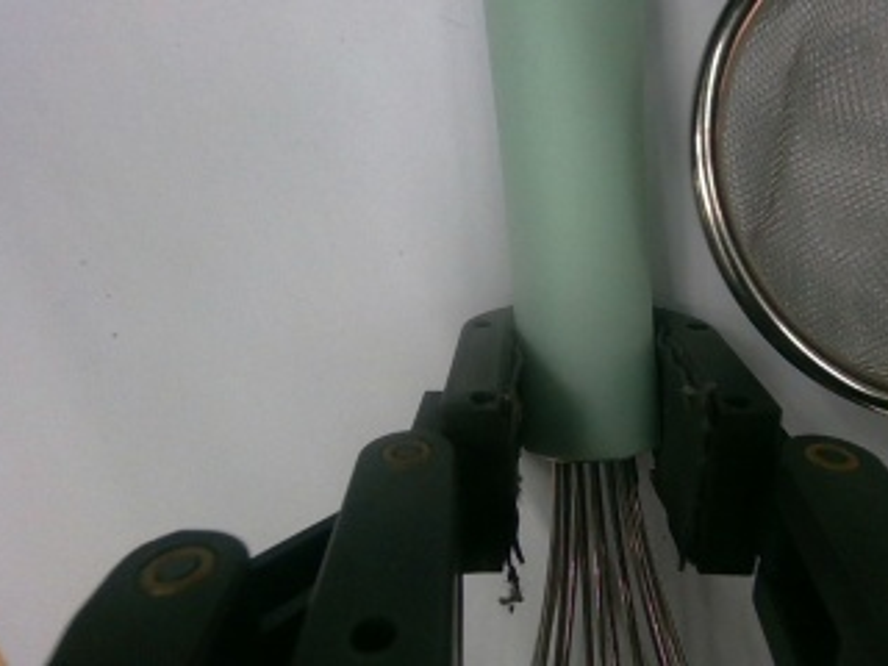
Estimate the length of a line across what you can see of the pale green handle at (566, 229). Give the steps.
Real span ≈ 1.8 cm
Opposite edges: (513, 231), (643, 227)
Apparent span = √((643 - 513)² + (231 - 227)²) = 130 px
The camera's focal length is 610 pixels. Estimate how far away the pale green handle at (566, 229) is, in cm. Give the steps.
Distance = focal length · real span / apparent span = 610 · 1.8 / 130 = 8.4 cm
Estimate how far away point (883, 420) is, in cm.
10.7
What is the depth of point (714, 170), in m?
0.075
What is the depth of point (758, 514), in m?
0.075
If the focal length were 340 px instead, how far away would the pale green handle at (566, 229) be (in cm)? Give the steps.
Distance = focal length · real span / apparent span = 340 · 1.8 / 130 = 4.7 cm
